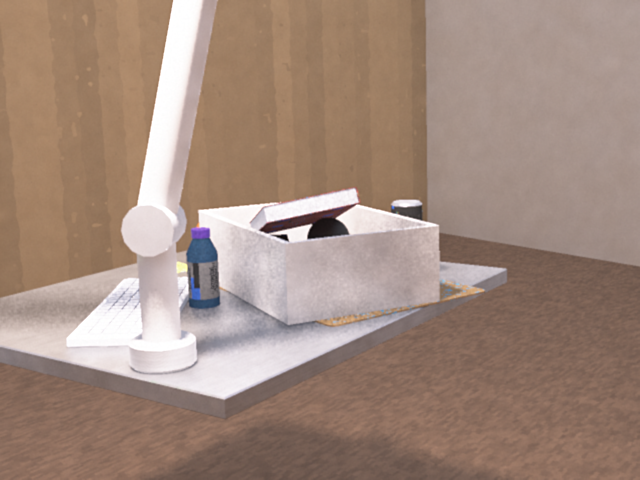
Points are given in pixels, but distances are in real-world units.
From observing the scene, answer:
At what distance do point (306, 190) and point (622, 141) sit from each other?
1.758m

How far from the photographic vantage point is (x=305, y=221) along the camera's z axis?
5.239 ft

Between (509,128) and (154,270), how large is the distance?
14.798ft

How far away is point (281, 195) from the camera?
5.326m

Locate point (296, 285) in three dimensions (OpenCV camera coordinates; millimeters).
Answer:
(-34, 66, 1353)

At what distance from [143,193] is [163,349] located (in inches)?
7.63

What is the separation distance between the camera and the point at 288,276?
134.5cm

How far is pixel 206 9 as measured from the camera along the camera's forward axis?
3.609 feet

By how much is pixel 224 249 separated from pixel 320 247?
26.3 centimetres

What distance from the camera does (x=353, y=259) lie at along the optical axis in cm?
138.8

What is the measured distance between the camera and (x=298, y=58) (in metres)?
5.278

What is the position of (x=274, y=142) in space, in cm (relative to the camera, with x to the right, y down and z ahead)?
(-25.5, -54.6, 525.0)

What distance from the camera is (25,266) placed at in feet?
14.629

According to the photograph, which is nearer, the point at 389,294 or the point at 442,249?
the point at 389,294

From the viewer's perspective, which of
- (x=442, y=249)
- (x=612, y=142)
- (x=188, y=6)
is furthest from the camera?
(x=442, y=249)

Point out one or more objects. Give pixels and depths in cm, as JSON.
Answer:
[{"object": "bottle", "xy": [202, 270], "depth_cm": 146.3}]

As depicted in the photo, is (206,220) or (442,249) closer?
(206,220)

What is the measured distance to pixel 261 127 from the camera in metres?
5.184
